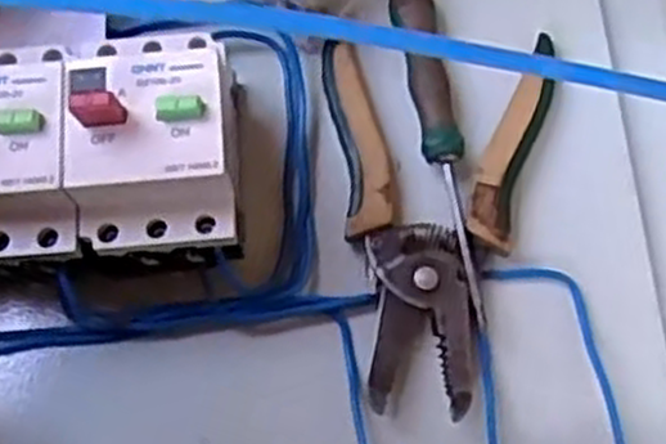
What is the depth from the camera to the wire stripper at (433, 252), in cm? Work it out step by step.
Edge pixels: (521, 78), (460, 420)
Physical span parallel to the image plane ≈ 13.6 cm
Span in the image = sqrt((521 - 460)^2 + (420 - 78)^2) = 347 px
Focal length ≈ 1010 px
Depth = focal length * physical span / span in the image = 1010 * 13.6 / 347 = 39.6 cm
